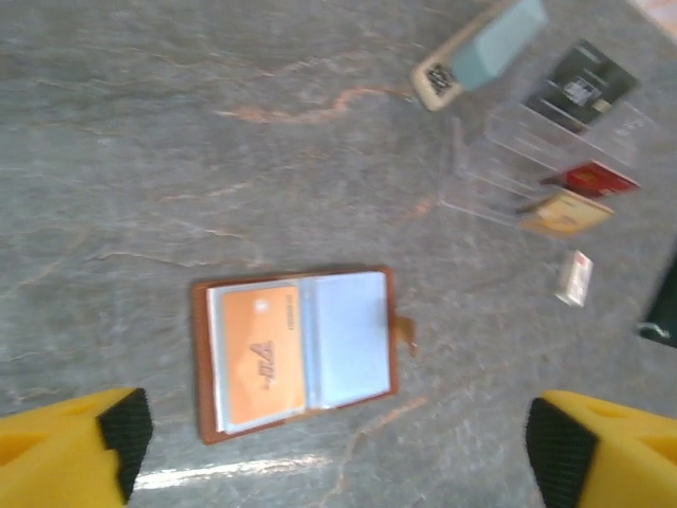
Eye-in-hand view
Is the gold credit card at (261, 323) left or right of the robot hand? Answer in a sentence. In the photo, the gold credit card at (261, 323) is found to the left of the gripper.
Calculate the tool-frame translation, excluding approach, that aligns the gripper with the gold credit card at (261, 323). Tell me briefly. Shift 2.0 inches left and 3.6 inches down.
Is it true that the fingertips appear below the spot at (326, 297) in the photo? Yes.
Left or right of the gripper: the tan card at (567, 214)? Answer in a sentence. To center on the tan card at (567, 214), the arm must translate right.
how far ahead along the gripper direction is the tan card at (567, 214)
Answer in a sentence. The fingertips would draw level with the tan card at (567, 214) after a forward move of 12.9 inches.
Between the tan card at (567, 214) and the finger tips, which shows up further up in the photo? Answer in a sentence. The tan card at (567, 214) is further up in the photo.
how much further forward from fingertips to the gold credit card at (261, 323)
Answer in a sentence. The fingertips would draw level with the gold credit card at (261, 323) after a forward move of 6.3 inches.
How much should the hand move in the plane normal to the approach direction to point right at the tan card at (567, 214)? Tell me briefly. Go 9.0 inches right and 2.9 inches down.
